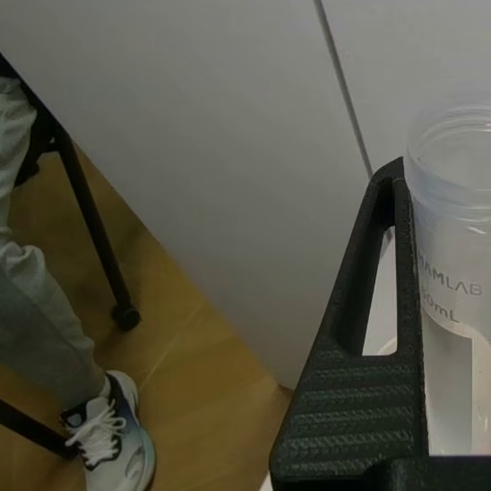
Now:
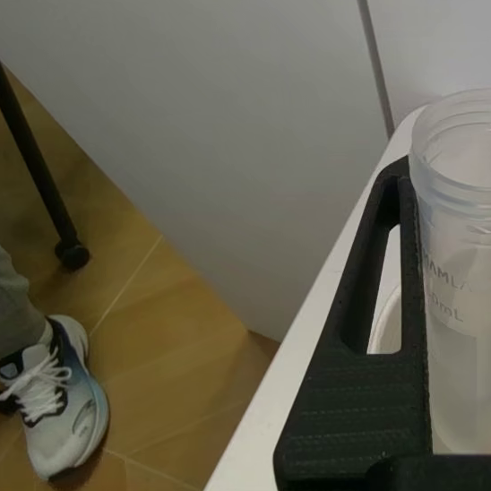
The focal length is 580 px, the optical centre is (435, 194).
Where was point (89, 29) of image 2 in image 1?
[173, 161]
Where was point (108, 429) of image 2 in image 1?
[155, 473]
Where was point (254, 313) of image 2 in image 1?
[279, 365]
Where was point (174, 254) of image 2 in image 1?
[214, 315]
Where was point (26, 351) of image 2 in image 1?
[89, 403]
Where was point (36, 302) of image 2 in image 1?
[97, 360]
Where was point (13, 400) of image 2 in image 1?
[77, 446]
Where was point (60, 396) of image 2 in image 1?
[115, 443]
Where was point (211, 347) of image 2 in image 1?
[247, 399]
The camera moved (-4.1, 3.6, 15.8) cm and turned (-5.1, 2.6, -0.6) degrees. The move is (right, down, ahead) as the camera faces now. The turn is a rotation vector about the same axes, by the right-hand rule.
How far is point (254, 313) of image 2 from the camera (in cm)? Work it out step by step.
In image 1: (279, 365)
Lens distortion: small
Corrected for the turn = (279, 365) rotated by (5.1, -2.6, 0.6) degrees = (253, 310)
Disparity in y = 310 - 313 = -3 px, too small to triangulate
Depth ≈ 100.3 cm
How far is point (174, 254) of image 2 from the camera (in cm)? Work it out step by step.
In image 1: (214, 315)
Lens distortion: small
Corrected for the turn = (214, 315) rotated by (5.1, -2.6, 0.6) degrees = (186, 261)
Disparity in x = 186 - 174 = 12 px
Pixels from centre = 186 - 435 = -249 px
Depth = (focal length * move right - pixels from centre * move ahead) / disparity = (580 * (-4.1) - (-249) * 15.8) / 12 = (-2378 - (-3934.2)) / 12 = 1556.2 / 12 = 129.7 cm
